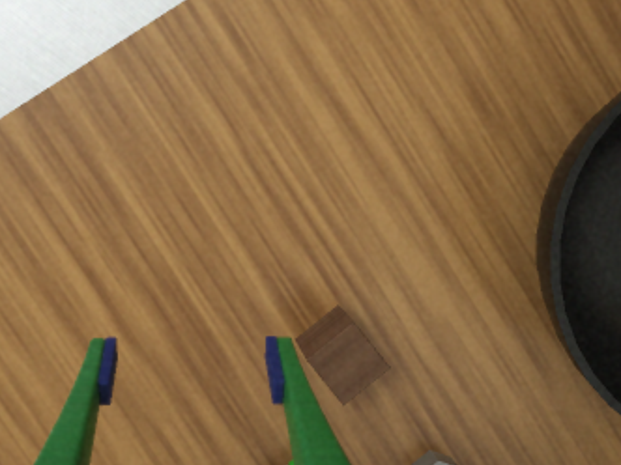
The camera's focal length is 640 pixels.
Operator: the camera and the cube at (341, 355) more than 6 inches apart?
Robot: Yes
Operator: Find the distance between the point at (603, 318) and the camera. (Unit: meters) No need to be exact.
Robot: Around 0.28 meters
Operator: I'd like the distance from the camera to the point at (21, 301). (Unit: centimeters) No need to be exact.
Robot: Around 23 centimeters
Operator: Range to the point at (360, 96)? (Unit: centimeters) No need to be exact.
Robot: Around 25 centimeters
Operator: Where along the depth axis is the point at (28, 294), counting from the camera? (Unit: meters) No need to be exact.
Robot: Around 0.23 meters
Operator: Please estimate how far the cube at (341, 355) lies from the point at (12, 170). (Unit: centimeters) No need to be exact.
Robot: Around 14 centimeters
